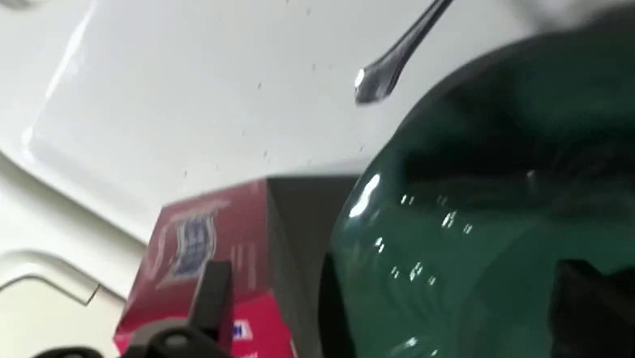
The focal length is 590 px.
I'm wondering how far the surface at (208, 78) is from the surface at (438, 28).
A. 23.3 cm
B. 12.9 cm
B
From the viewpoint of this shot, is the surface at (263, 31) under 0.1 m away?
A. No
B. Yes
A
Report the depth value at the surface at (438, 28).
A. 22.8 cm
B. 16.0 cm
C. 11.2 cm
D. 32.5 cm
D
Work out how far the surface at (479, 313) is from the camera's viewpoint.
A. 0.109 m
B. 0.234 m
B
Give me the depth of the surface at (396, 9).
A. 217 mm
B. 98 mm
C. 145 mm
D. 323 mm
D
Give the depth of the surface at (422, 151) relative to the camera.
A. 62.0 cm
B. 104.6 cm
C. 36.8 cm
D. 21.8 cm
D
